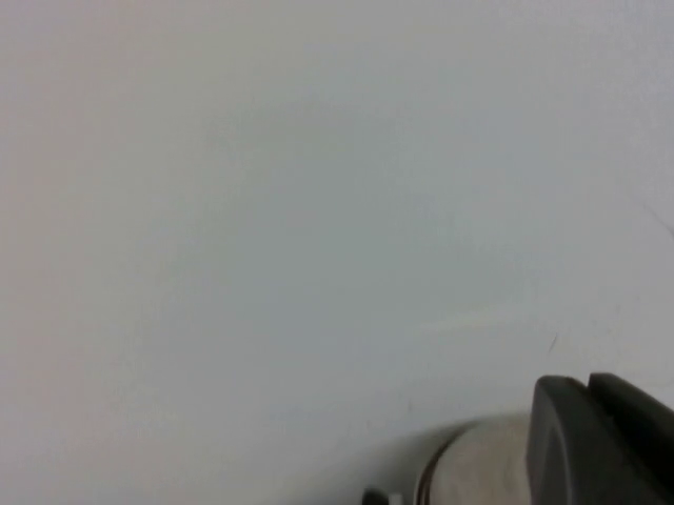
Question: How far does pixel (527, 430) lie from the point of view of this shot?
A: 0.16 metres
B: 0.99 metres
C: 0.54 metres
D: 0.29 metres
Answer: C: 0.54 metres

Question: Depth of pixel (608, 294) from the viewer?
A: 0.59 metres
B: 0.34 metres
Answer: A: 0.59 metres

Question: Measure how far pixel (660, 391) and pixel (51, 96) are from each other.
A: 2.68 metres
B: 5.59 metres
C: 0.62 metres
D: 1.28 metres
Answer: C: 0.62 metres

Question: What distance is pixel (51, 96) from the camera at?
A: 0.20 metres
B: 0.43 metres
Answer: B: 0.43 metres

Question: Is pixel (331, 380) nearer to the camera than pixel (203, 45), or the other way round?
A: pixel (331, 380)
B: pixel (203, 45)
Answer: B: pixel (203, 45)

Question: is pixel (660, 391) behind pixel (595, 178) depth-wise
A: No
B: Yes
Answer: B: Yes

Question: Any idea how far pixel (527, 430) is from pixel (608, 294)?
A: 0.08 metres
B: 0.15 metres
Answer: B: 0.15 metres

